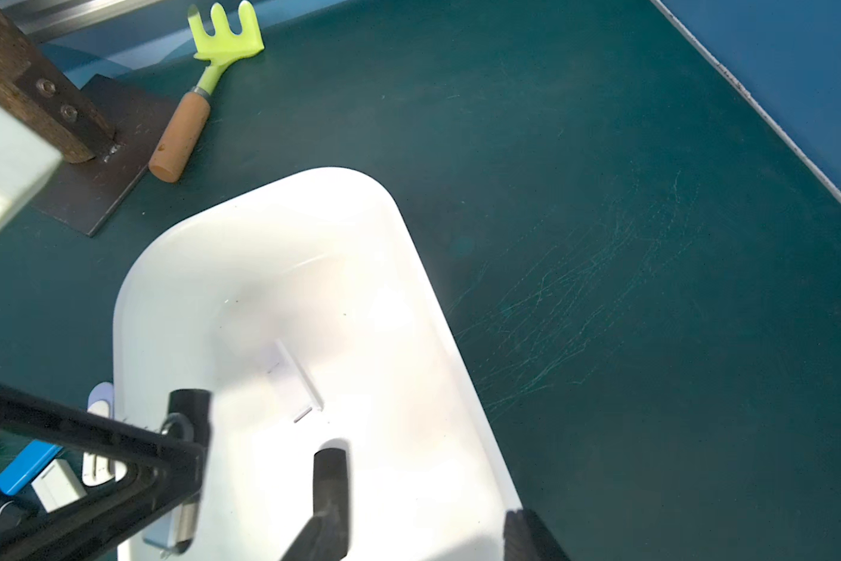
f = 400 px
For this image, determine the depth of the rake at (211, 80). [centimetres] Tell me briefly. The depth is 39 cm.
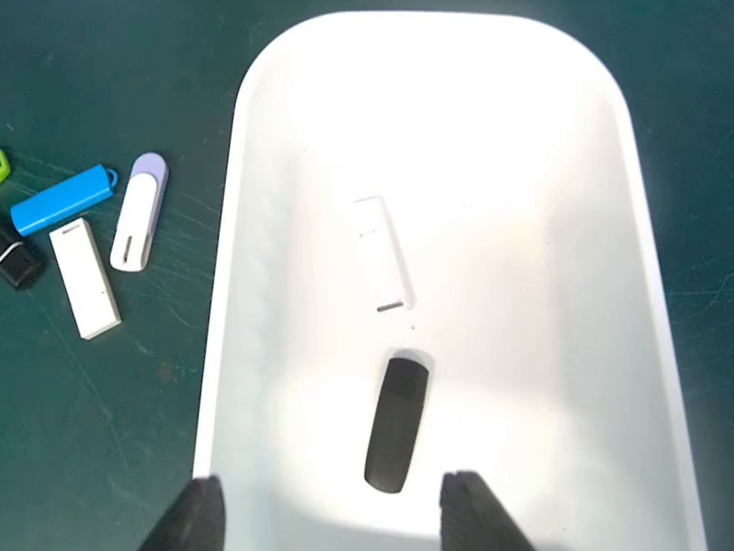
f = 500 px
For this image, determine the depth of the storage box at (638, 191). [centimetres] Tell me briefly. The depth is 20 cm.
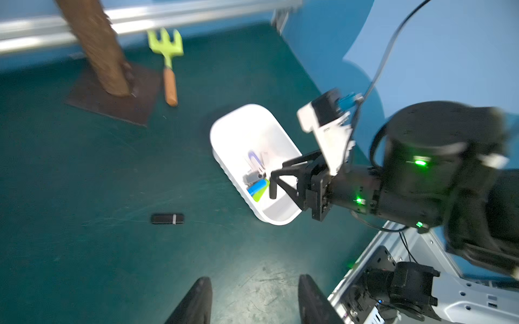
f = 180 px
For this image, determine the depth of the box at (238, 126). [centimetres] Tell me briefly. The depth is 44 cm.
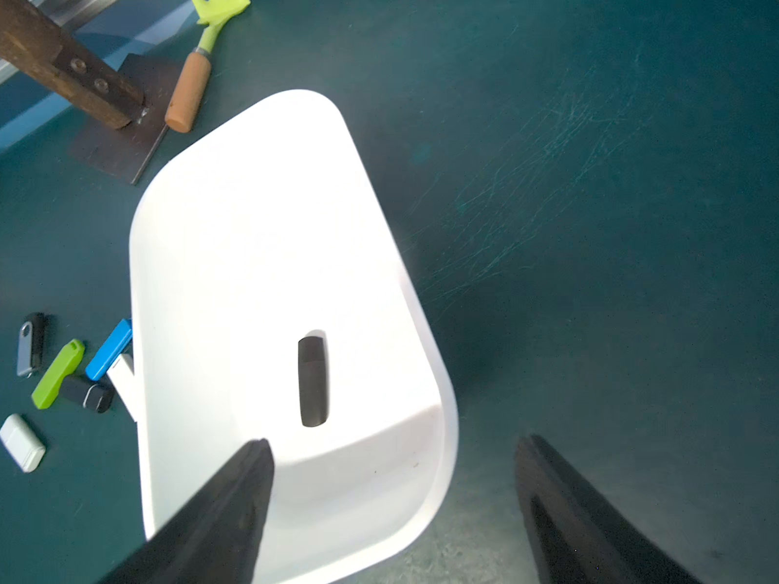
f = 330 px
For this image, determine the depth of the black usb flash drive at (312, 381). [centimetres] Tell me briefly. The depth is 22 cm.
